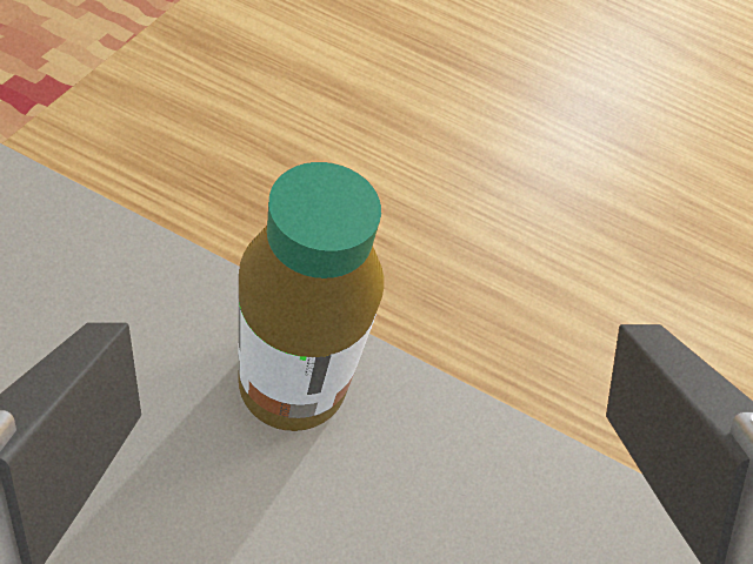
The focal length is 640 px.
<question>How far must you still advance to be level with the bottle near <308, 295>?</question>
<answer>Close to 5.6 cm.</answer>
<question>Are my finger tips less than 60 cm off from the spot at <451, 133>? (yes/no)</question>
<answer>Yes</answer>
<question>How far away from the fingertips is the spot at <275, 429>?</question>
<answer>14.1 cm.</answer>
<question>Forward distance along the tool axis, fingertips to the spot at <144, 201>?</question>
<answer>Approx. 18.4 cm.</answer>
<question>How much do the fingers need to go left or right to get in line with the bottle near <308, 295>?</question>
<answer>Something like 1.8 cm left.</answer>
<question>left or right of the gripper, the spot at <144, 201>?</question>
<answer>Looks like left.</answer>
